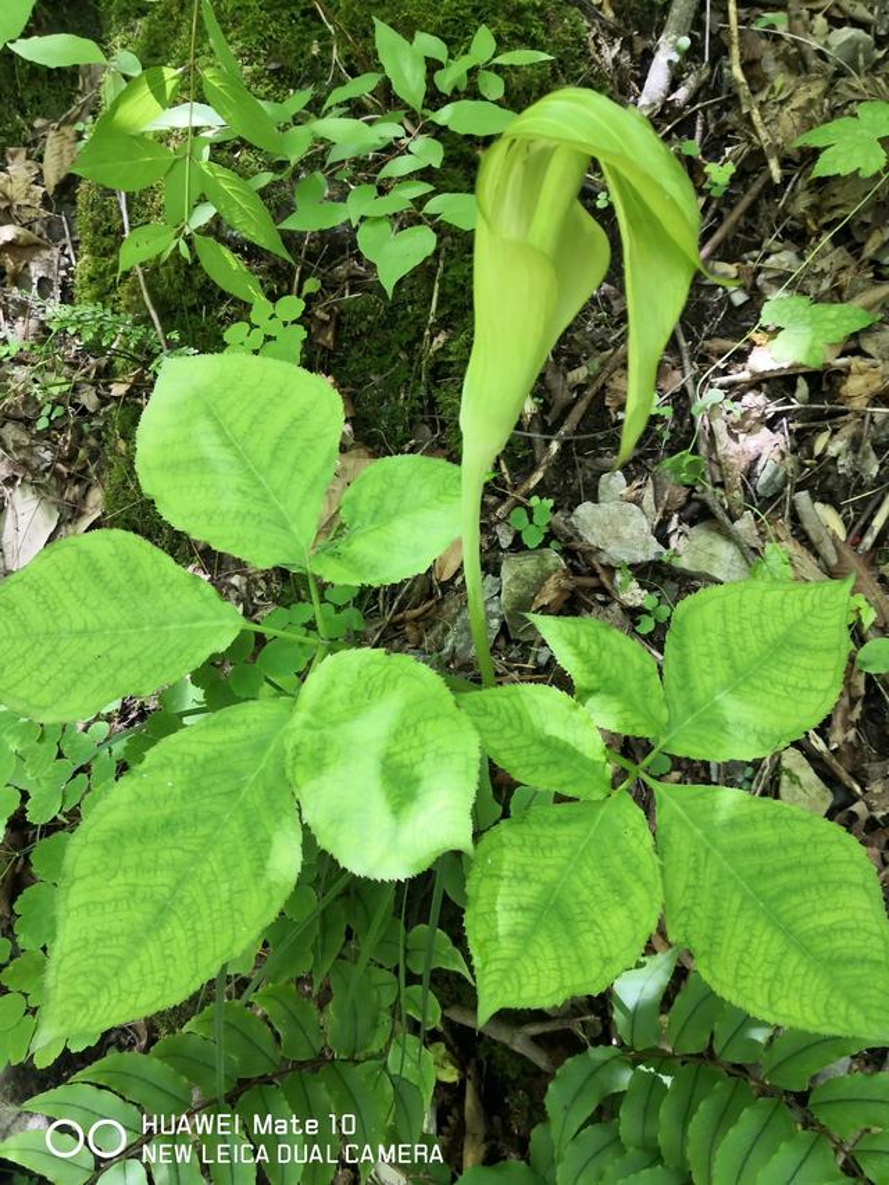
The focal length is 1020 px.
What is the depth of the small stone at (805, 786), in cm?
47.3
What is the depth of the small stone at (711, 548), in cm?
52.3
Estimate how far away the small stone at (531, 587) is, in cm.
52.6
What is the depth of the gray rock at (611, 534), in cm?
52.9
